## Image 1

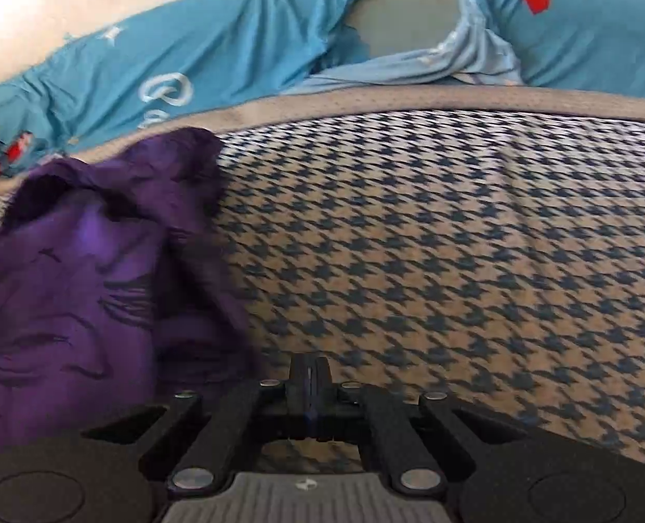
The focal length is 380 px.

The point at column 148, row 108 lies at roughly 44.5 cm from the camera.
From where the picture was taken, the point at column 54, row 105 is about 44.2 cm away.
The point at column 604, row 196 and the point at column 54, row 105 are 68.3 cm apart.
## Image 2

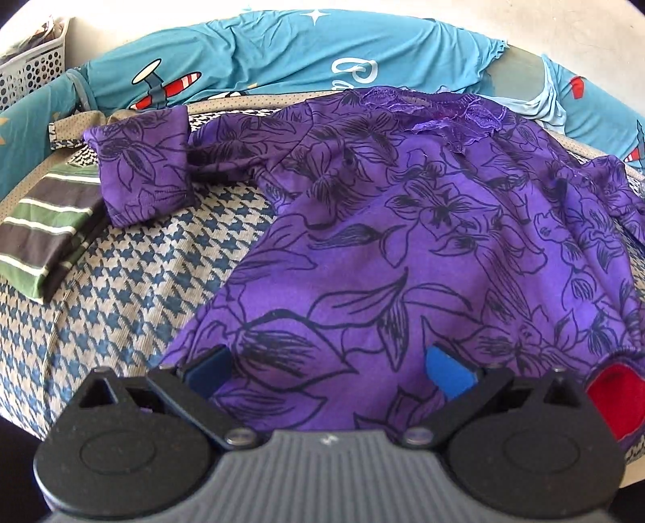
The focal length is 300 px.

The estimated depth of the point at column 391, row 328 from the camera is 15.7 cm.
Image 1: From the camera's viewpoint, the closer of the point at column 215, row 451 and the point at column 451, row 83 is the point at column 215, row 451.
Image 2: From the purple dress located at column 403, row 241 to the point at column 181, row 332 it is 15.6 cm.
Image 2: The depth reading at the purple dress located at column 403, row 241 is 20.4 cm.
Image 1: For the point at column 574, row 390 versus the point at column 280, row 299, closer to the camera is the point at column 574, row 390.
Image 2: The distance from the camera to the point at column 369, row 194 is 26.6 cm.
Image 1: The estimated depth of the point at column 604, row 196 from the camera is 26.1 cm.
